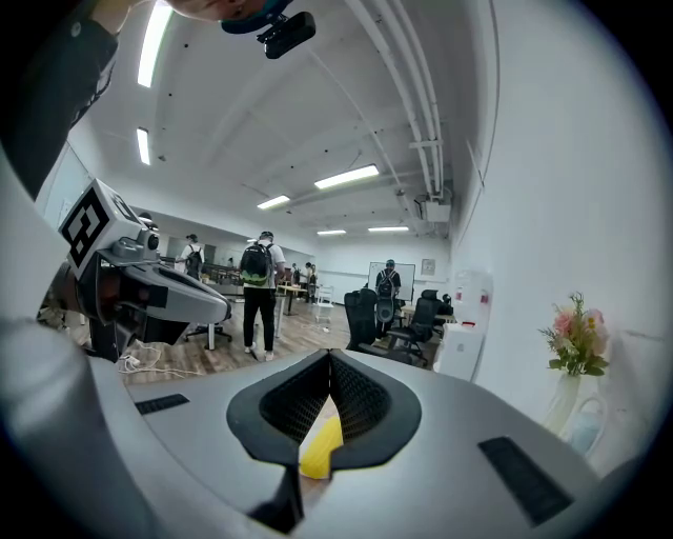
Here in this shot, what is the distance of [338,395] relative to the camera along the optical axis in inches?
3.62

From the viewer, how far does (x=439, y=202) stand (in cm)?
241.8

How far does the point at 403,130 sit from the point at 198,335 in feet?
13.138

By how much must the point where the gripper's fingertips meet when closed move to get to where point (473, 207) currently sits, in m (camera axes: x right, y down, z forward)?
(1.576, -0.741, 1.281)

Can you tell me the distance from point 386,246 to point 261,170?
12.104 ft

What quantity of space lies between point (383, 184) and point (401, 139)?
1044 mm

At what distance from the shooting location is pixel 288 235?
5.085 metres

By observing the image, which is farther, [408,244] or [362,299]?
[408,244]

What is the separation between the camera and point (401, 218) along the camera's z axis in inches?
157.81

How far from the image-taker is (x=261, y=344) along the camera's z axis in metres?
1.893

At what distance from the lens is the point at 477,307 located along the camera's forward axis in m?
0.911

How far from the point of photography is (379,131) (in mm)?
1854

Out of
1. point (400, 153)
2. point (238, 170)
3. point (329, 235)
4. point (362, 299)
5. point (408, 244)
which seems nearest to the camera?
point (362, 299)

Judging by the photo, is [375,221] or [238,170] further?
[375,221]

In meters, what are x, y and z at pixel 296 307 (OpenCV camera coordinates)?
(-1.079, 1.097, 4.346)

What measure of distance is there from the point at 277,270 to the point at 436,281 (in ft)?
13.108

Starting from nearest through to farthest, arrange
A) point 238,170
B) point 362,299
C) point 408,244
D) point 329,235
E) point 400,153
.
point 362,299 → point 400,153 → point 238,170 → point 408,244 → point 329,235

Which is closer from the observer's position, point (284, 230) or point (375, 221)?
point (375, 221)

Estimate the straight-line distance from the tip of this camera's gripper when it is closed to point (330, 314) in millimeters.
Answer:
4016

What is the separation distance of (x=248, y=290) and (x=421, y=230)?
4.270m

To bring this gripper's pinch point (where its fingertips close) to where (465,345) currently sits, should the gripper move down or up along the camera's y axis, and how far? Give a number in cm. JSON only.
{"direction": "down", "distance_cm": 50.0}

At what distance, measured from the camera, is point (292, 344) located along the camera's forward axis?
2.140 meters

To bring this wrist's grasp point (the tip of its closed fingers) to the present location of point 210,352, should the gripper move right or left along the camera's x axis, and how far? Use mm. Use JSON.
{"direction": "left", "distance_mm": 1379}

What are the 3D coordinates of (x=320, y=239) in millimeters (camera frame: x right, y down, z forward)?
(-447, -932, 4959)

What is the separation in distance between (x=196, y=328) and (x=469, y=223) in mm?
3731

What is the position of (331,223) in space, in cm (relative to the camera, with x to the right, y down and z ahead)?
(-7.9, -137.6, 472.8)

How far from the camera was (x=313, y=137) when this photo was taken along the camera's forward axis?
2155mm
